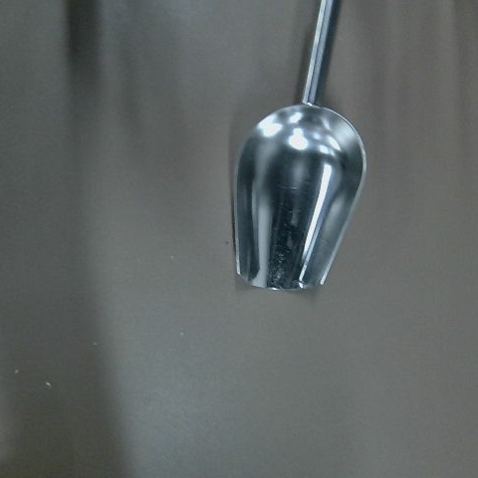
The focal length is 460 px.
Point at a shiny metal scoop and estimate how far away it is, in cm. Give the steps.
Position in the image: (302, 161)
Edges: (255, 127), (365, 170)
Apparent span = sqrt((365 - 255)^2 + (170 - 127)^2) = 118 px
True span ≈ 9.0 cm
Distance from the camera = focal length * true span / apparent span = 460 * 9.0 / 118 = 35.1 cm
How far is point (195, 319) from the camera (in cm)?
37.9
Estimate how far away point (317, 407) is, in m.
0.396
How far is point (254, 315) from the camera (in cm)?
38.4
